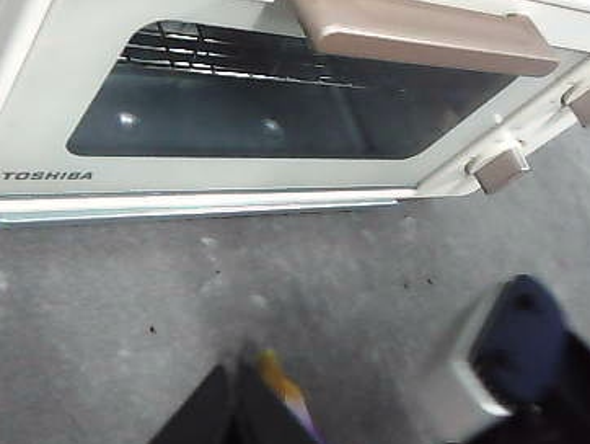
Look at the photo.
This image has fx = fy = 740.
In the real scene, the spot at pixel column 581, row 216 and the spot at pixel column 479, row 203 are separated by 5.1 in, point to point.
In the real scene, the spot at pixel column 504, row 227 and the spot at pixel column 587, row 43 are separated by 9.6 in, point to point.
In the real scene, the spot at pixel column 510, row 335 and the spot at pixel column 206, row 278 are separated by 7.6 in, point to point.
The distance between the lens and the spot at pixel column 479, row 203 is 23.5 in.
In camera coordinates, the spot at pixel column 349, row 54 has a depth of 10.0 in.
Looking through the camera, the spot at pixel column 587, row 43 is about 14.8 in away.
